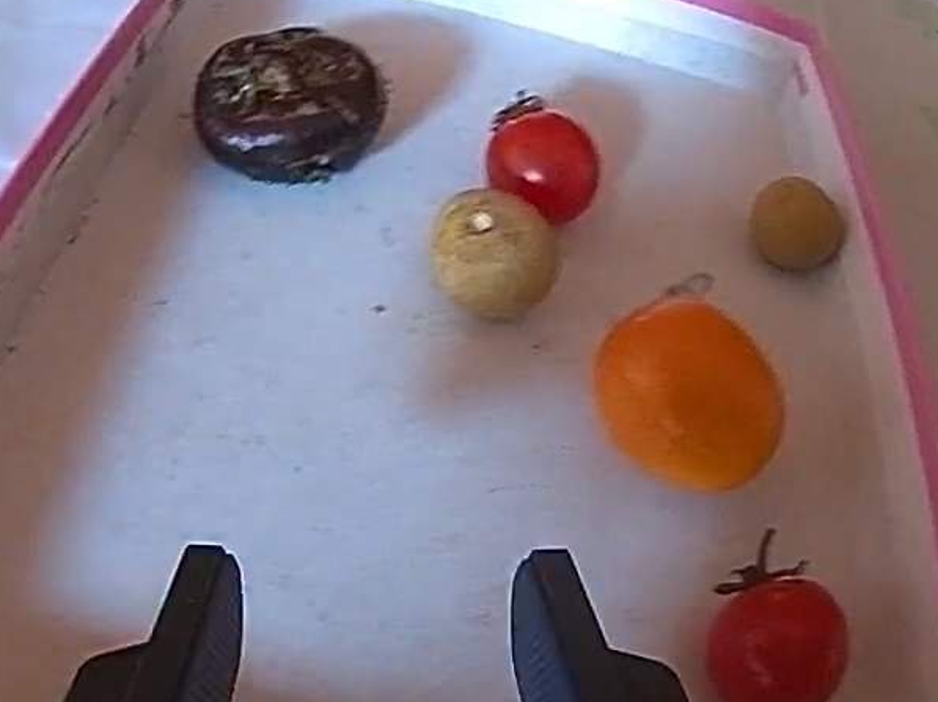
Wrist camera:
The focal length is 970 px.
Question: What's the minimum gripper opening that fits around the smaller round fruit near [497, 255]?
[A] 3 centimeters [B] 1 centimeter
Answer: [A]

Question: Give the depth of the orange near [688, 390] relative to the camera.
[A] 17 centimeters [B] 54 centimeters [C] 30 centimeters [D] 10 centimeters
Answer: [A]

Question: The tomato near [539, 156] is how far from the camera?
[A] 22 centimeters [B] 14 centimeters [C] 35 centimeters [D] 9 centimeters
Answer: [A]

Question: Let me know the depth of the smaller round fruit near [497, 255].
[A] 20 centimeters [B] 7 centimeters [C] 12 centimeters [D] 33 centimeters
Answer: [A]

